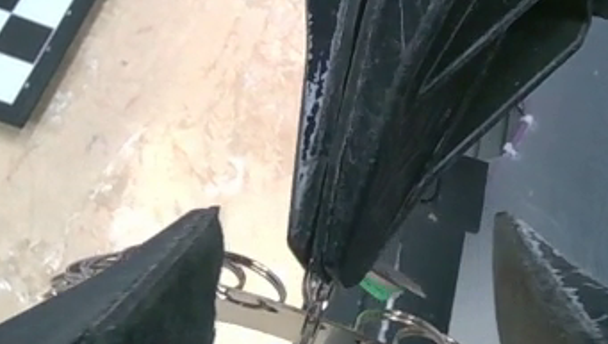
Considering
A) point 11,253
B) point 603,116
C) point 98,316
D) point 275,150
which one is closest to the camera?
point 98,316

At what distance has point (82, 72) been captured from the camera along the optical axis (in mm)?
636

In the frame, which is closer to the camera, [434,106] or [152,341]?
[152,341]

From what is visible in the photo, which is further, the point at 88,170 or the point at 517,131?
the point at 517,131

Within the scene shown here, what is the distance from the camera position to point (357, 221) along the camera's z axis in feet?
0.463

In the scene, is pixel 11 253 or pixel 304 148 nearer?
pixel 304 148

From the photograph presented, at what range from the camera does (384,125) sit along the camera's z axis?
0.437ft

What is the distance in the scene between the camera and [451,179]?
0.643 meters

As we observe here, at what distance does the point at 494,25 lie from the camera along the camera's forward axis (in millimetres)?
141

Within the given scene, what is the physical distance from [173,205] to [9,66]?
0.164m

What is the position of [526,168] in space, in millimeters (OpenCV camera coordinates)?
(196, -3, 658)

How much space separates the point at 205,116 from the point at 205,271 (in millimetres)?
511

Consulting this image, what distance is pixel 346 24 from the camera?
0.132 m

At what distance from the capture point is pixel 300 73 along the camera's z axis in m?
0.668

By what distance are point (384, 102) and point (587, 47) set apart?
650 mm

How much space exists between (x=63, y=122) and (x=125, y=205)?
0.084 metres

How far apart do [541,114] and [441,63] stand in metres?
0.574

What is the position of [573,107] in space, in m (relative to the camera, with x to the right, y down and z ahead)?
(0.251, -0.059, 0.688)

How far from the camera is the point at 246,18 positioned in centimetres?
67.8

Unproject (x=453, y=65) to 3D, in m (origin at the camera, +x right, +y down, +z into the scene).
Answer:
(0.028, -0.020, 0.139)

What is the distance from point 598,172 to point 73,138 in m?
0.444

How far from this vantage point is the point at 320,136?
0.139m

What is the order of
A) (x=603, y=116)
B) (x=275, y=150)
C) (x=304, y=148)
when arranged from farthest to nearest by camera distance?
(x=603, y=116), (x=275, y=150), (x=304, y=148)
